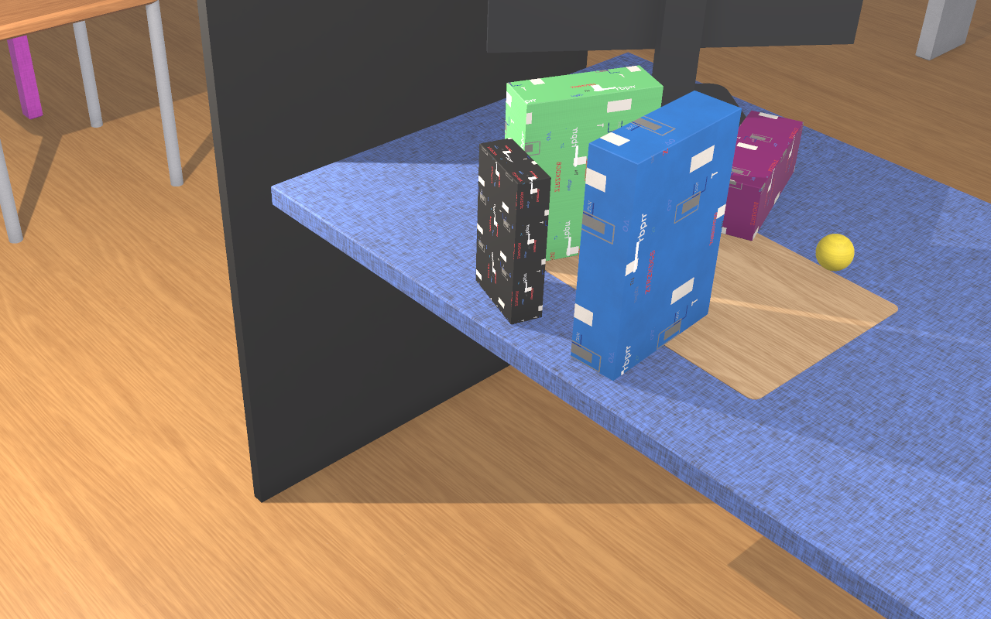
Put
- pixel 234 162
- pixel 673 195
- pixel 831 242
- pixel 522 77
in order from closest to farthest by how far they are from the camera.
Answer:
pixel 673 195 < pixel 831 242 < pixel 234 162 < pixel 522 77

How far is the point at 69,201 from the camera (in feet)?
8.632

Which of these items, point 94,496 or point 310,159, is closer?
point 310,159

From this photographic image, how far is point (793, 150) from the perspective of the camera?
1511 millimetres

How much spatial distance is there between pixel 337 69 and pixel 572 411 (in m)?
0.788

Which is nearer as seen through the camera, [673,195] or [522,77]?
[673,195]

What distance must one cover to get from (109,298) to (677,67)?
127.2 cm

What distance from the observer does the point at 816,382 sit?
1199mm

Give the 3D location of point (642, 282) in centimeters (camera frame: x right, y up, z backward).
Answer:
(14.1, 2.6, -114.6)

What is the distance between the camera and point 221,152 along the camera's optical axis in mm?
1534

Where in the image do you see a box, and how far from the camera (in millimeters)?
[651, 230], 1116 millimeters

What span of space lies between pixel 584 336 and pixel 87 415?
1.176 metres

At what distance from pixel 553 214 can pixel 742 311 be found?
0.233m

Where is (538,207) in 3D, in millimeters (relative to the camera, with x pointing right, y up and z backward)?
(43, 102, -1191)

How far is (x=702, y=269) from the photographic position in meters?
1.232

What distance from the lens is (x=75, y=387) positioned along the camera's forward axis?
210.8 centimetres

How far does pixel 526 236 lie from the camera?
1205 millimetres

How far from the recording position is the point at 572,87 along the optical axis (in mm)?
1278
